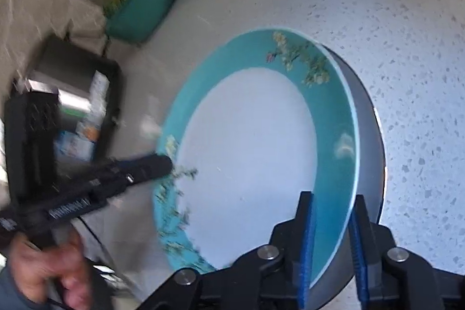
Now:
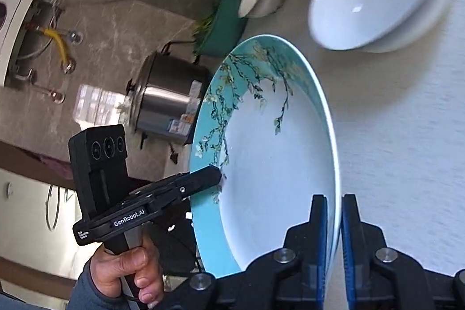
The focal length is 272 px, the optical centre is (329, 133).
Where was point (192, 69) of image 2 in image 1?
[98, 61]
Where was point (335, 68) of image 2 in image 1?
out of view
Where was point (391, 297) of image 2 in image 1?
on the gripper
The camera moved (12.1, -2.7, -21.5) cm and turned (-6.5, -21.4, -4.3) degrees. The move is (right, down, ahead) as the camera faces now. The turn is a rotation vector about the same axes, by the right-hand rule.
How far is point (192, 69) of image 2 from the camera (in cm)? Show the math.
In image 1: (98, 61)
Lens distortion: too large to triangulate
Depth by eye ≈ 67.8 cm
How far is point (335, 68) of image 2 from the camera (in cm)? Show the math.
In image 1: out of view, so can't triangulate
Depth by eye ≈ 32.2 cm
